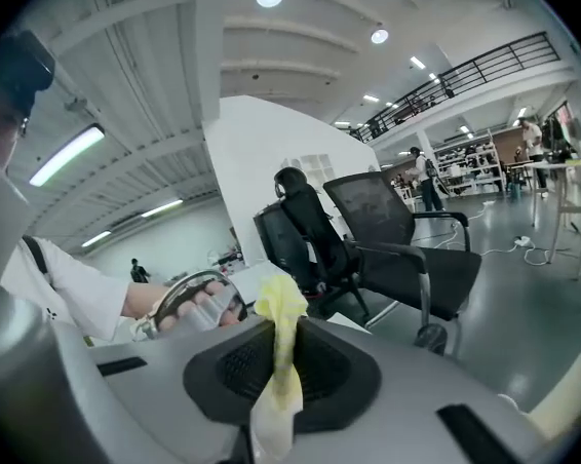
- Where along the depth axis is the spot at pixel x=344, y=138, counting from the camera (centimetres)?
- 323.5 centimetres.
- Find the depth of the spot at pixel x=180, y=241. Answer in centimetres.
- It's about 373.0 centimetres away.
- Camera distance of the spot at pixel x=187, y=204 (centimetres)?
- Somewhere near 386.2 centimetres.
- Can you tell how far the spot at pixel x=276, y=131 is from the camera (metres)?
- Its depth is about 2.528 metres.
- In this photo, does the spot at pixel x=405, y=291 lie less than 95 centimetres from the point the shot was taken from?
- Yes
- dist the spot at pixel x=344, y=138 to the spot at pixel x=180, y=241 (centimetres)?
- The distance is about 497.4 centimetres.
